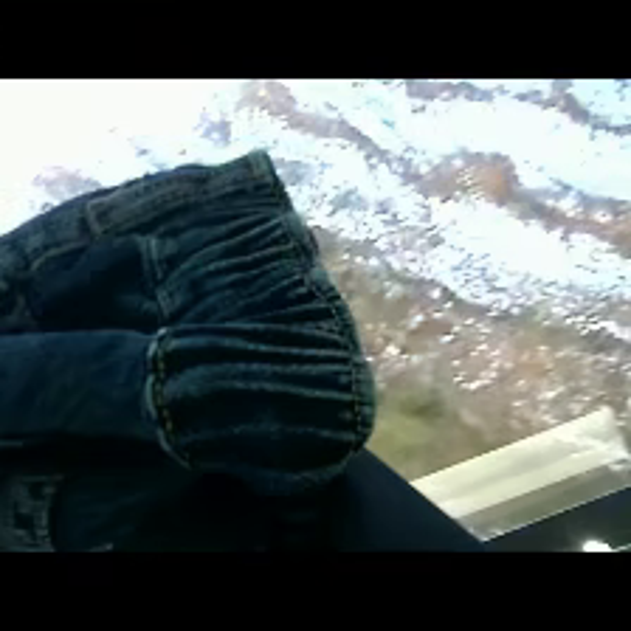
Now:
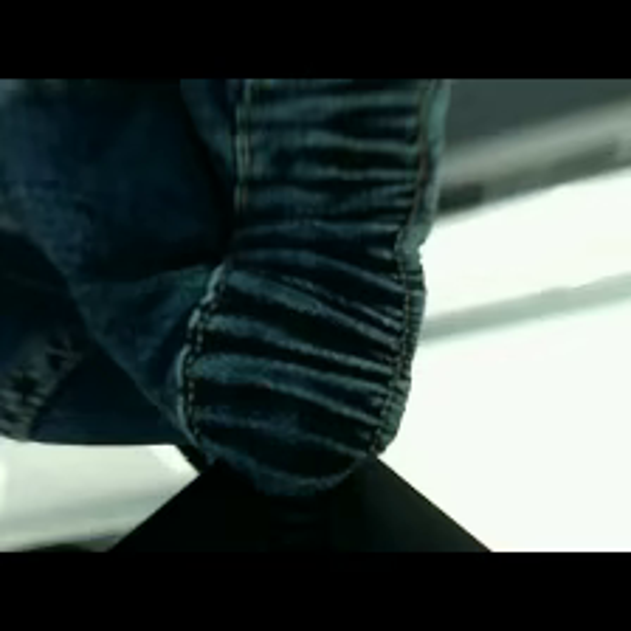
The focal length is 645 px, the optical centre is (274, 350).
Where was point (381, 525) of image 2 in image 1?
on the gripper
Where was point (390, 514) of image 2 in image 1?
on the gripper
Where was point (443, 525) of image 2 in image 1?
on the gripper
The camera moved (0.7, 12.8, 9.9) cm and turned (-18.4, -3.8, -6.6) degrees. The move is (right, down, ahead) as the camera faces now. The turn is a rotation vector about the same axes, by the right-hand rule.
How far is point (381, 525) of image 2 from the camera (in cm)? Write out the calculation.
Match in image 1: it moves with the camera, so can't triangulate
Estimated depth ≈ 10.8 cm
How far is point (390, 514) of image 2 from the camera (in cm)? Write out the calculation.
Match in image 1: it moves with the camera, so can't triangulate
Estimated depth ≈ 11.2 cm
